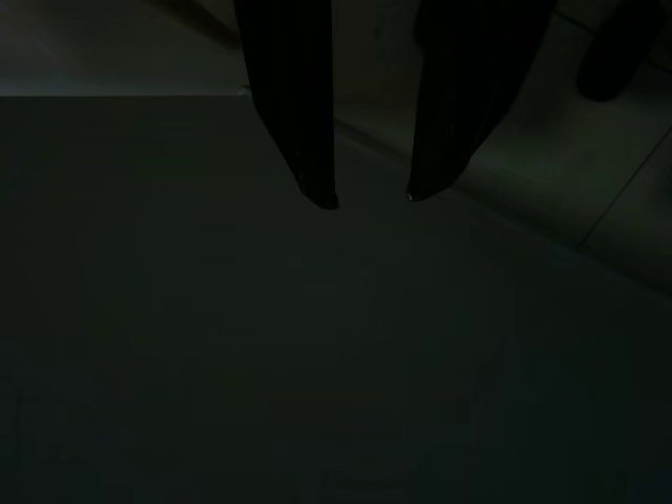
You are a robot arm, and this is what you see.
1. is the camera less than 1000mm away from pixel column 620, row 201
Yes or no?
Yes.
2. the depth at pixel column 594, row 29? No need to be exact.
549mm.
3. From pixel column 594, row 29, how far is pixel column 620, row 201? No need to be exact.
244mm.
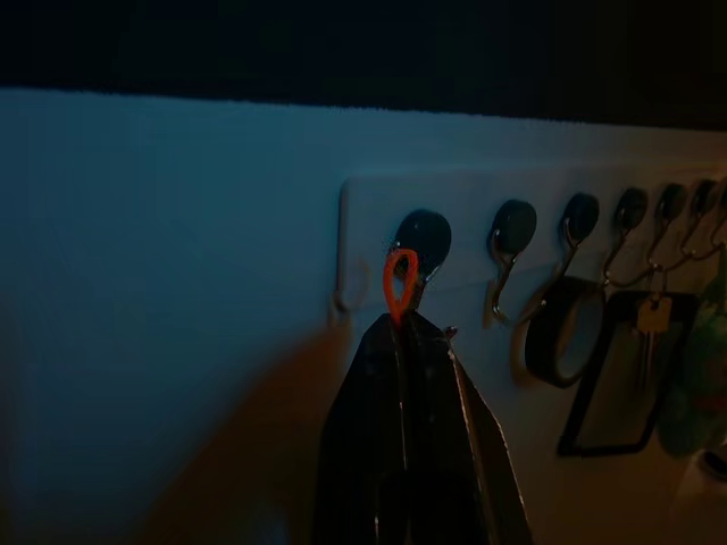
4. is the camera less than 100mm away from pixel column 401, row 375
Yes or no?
Yes.
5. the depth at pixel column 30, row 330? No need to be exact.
88mm.
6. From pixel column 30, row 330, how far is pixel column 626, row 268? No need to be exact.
240mm.
